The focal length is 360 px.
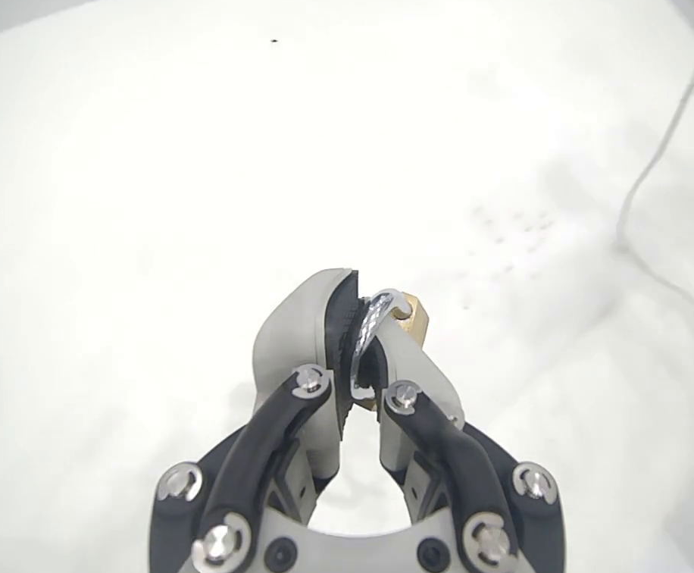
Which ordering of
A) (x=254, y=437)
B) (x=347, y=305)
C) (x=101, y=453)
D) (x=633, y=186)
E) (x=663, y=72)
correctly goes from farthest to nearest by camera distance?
(x=663, y=72), (x=633, y=186), (x=101, y=453), (x=347, y=305), (x=254, y=437)

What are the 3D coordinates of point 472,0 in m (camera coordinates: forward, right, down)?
(0.360, 0.126, -0.288)

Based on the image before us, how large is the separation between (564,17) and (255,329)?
46.4 centimetres

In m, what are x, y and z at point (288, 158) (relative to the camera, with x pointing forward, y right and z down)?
(0.273, -0.043, -0.094)

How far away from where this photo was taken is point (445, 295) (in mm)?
266

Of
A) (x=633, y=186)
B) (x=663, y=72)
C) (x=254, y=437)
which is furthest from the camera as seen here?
(x=663, y=72)

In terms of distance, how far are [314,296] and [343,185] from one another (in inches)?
7.44

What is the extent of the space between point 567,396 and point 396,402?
24.8 cm

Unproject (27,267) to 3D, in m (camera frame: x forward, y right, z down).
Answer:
(0.222, -0.195, -0.012)

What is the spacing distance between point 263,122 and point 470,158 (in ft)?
0.554

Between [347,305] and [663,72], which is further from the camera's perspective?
[663,72]

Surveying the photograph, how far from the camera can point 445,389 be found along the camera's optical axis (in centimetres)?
9.6

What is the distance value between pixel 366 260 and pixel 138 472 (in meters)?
0.193

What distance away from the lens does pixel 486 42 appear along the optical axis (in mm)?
345

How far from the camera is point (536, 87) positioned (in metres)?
0.343

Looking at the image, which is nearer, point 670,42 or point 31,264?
point 31,264

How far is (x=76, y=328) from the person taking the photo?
21.9 centimetres

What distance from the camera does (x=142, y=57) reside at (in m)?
0.274

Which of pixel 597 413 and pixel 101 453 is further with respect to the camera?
pixel 597 413

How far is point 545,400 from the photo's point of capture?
26.2 centimetres

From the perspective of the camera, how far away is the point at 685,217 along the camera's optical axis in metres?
0.344

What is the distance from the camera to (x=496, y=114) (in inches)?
12.68

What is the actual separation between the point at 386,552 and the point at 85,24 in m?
0.383
